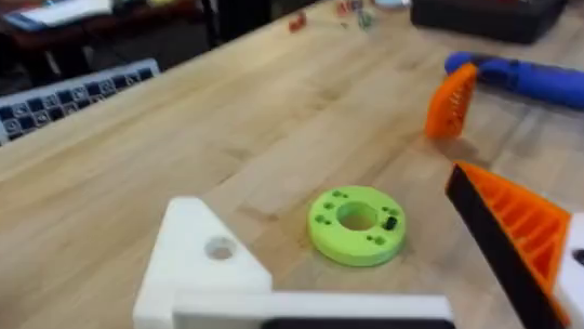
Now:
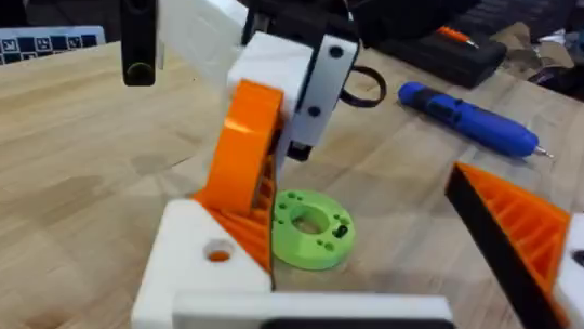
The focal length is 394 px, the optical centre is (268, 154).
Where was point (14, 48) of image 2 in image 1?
[83, 94]
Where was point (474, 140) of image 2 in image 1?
[539, 100]
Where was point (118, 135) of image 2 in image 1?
[169, 162]
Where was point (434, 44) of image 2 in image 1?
[476, 8]
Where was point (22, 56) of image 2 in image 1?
[91, 100]
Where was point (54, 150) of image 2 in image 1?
[116, 186]
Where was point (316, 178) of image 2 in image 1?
[362, 172]
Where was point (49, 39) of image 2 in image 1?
[110, 80]
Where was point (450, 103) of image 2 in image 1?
[504, 66]
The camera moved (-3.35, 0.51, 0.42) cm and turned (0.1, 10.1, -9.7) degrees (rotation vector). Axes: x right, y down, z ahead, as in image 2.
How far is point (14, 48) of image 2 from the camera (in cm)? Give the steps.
Match in image 1: (83, 94)
Lens distortion: small
With the camera's turn undone = (83, 94) rotated by (-0.1, -10.1, 9.7) degrees = (5, 49)
Shift in x = 5 − 14 = -9 px, too small to triangulate
Depth by eye ≈ 133.5 cm
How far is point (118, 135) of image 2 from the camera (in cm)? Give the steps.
Match in image 1: (169, 162)
Lens distortion: small
With the camera's turn undone = (169, 162) rotated by (-0.1, -10.1, 9.7) degrees = (91, 139)
Shift in x = 91 − 118 = -27 px
Pixels from centre = 91 − 268 = -177 px
Depth = (focal length × move right − pixels from centre × move ahead) ÷ shift = (394 × (-3.35) − (-177) × 0.42) ÷ (-27) = (-1319.9 − (-74.34)) ÷ (-27) = -1245.56 ÷ (-27) = 46.1 cm
